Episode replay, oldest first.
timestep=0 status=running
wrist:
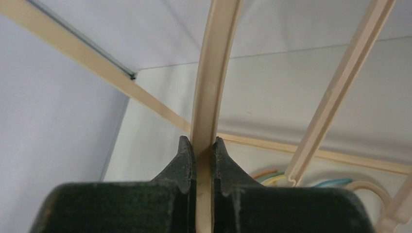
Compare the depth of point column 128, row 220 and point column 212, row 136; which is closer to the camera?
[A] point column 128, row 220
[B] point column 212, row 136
[A]
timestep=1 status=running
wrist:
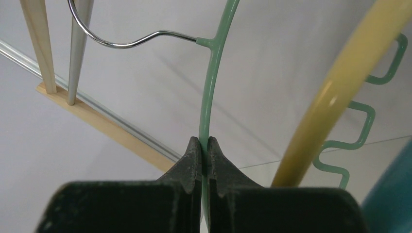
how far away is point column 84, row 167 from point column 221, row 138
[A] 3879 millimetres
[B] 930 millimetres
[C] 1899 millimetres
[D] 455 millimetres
[D]
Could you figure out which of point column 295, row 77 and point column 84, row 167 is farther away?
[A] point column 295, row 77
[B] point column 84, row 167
[B]
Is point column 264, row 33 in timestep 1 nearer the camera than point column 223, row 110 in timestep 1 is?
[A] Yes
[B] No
[A]
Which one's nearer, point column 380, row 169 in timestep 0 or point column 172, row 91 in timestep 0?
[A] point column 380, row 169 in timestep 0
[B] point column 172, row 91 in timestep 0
[A]
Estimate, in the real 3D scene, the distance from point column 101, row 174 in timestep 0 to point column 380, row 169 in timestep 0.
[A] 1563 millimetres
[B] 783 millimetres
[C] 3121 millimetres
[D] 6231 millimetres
[B]
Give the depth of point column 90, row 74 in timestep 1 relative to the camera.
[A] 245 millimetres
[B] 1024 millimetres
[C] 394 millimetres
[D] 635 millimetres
[D]
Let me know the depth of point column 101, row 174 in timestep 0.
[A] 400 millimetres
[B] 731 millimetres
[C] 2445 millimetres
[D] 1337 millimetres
[B]
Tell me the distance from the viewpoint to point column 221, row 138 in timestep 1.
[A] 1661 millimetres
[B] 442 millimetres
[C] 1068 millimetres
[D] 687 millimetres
[D]
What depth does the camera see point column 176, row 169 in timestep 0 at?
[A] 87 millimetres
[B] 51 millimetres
[A]
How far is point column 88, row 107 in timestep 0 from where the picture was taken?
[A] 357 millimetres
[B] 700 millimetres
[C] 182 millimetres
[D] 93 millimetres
[B]
